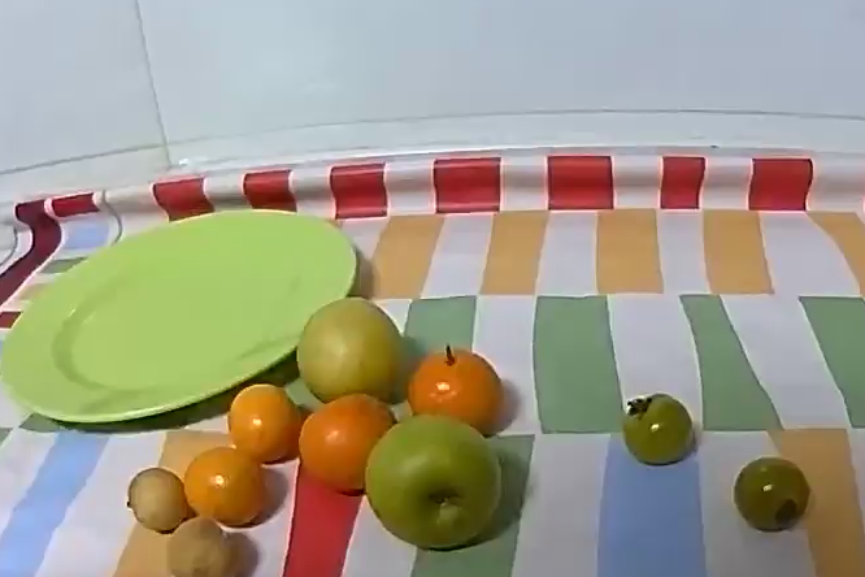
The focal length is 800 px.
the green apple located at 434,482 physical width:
5.0cm
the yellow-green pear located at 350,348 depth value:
34.2cm
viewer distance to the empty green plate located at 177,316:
43.4cm
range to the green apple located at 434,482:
27.7cm
